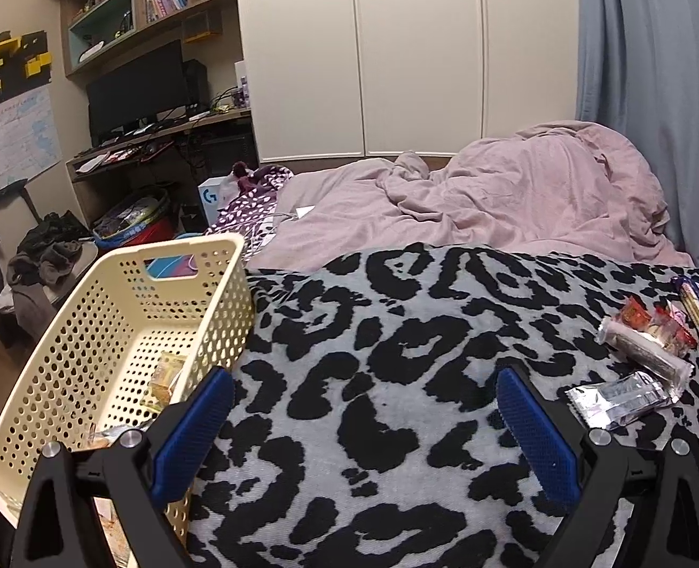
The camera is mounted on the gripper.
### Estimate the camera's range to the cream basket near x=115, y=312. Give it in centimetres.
30.3

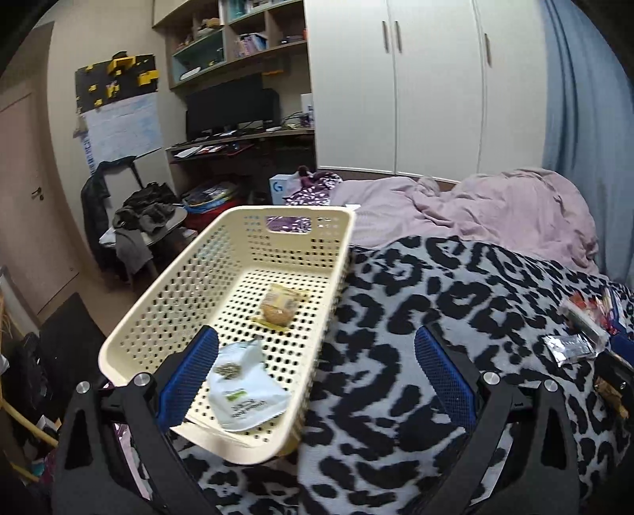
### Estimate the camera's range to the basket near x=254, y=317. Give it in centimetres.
31.3

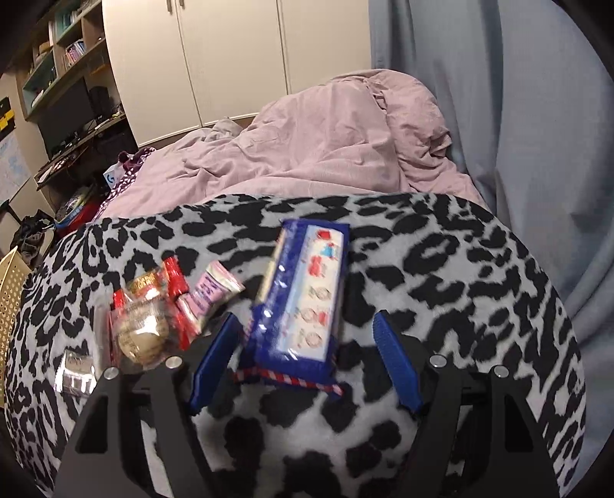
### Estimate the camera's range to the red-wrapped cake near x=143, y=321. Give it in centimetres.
11.5

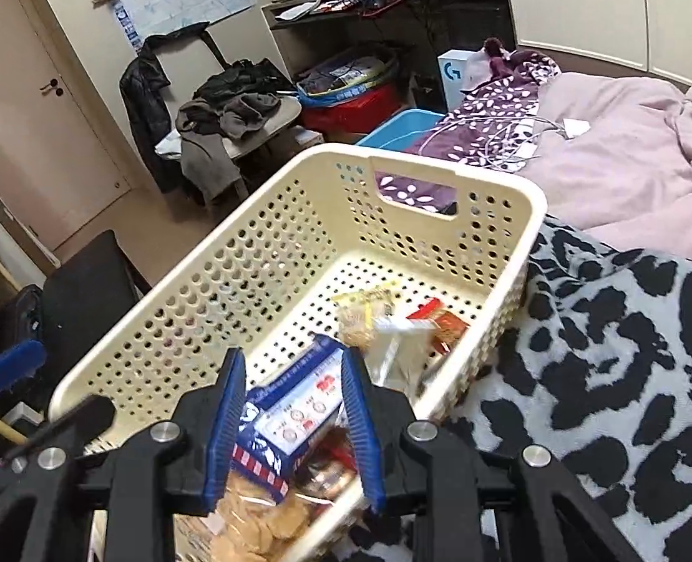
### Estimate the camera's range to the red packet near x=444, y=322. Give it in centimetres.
26.3

